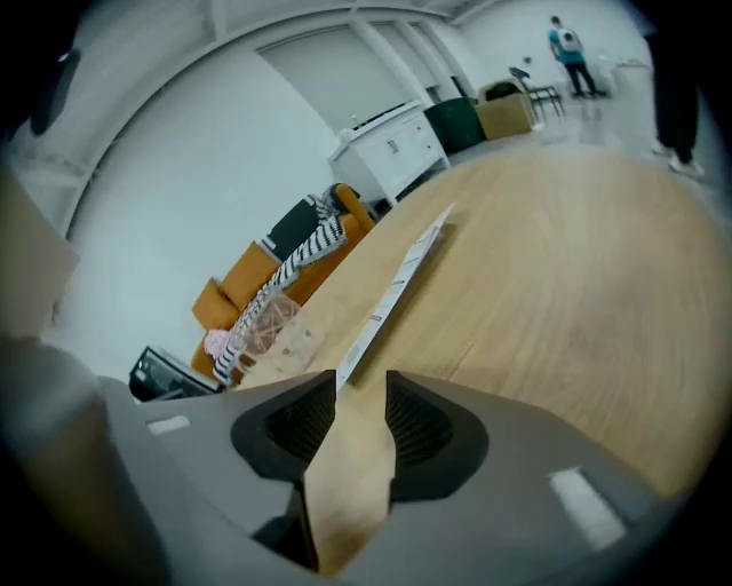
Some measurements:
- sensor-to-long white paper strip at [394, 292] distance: 0.5 ft
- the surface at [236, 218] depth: 4.3 ft
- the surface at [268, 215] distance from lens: 4.7 ft
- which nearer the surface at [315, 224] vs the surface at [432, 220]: the surface at [432, 220]
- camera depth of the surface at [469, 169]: 0.9 ft
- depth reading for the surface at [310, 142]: 4.5 ft
